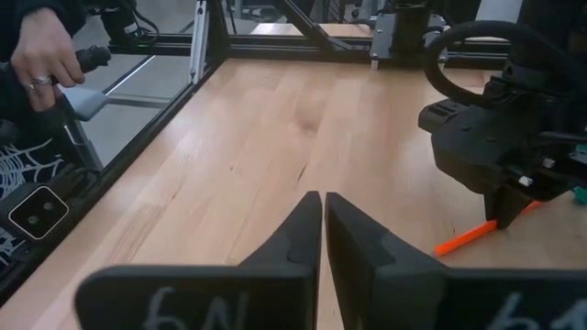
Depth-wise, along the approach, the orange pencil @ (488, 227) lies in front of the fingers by 0.146 meters.
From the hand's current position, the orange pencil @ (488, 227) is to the right.
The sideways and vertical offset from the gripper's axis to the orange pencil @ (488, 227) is 0.173 meters to the right and 0.098 meters down.
